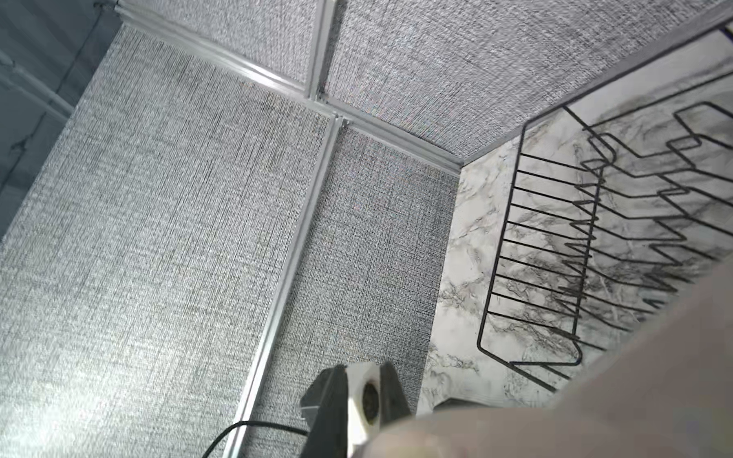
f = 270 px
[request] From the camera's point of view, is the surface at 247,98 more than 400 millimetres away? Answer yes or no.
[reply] Yes
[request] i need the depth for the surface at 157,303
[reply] Roughly 597 millimetres
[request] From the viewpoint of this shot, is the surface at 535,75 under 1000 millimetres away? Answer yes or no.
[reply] Yes
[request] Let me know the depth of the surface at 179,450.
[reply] Roughly 573 millimetres
